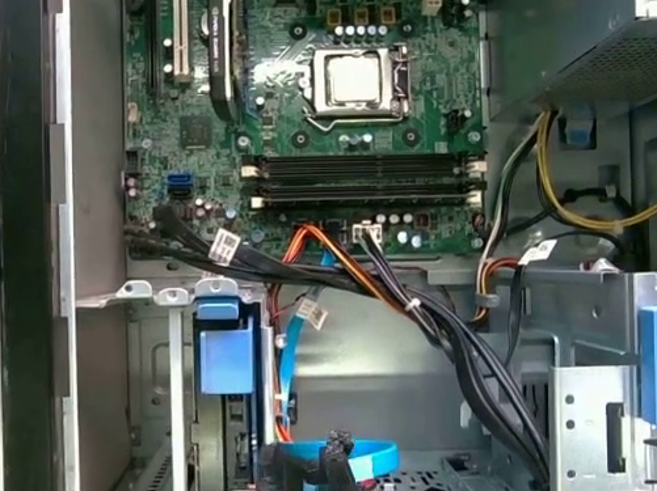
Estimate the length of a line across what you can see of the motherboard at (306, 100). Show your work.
True size ≈ 24.2 cm
Endpoints: (126, 100), (480, 100)
Apparent size = 480 − 126 = 354 px
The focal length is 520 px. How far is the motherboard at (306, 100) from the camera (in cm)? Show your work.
Distance = focal length × true size / apparent size = 520 × 24.2 / 354 = 35.5 cm
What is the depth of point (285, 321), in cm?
32.5
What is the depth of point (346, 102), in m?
0.349
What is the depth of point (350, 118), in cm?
35.2
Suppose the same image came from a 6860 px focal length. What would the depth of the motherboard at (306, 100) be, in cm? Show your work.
Distance = focal length × true size / apparent size = 6860 × 24.2 / 354 = 469.0 cm
